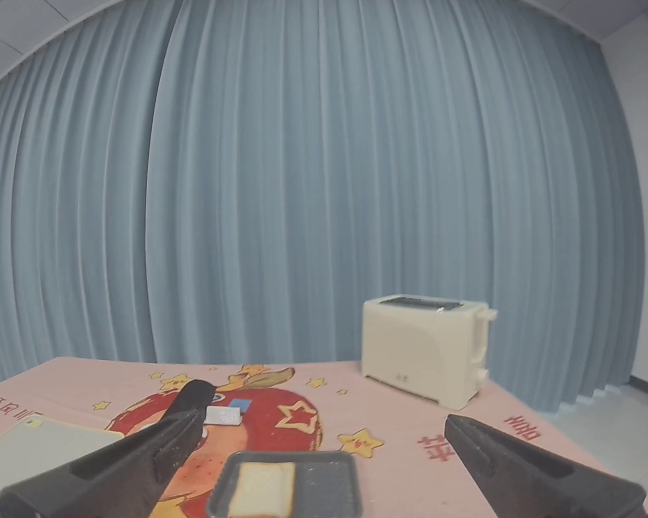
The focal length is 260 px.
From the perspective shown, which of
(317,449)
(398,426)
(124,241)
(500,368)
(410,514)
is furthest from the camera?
(500,368)

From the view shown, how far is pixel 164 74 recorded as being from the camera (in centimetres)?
103.5

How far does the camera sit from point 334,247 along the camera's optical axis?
3.499 feet

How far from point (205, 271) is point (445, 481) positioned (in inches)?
43.50

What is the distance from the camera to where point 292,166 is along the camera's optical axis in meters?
1.072

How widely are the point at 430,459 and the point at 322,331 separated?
82.9cm

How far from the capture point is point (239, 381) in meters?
0.492

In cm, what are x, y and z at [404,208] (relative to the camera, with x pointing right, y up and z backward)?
(34.2, 22.0, -108.7)

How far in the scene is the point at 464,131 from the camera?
1.089 m

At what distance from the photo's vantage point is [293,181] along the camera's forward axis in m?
1.071

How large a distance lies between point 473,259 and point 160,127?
1.577m

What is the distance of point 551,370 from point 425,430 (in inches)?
59.69

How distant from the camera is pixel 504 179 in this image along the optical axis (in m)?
1.090

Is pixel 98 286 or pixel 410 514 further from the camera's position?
pixel 98 286

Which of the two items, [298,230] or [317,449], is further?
[298,230]

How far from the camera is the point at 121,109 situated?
3.443 feet

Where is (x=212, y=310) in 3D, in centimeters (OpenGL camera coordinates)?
(-49.6, -22.3, -108.3)
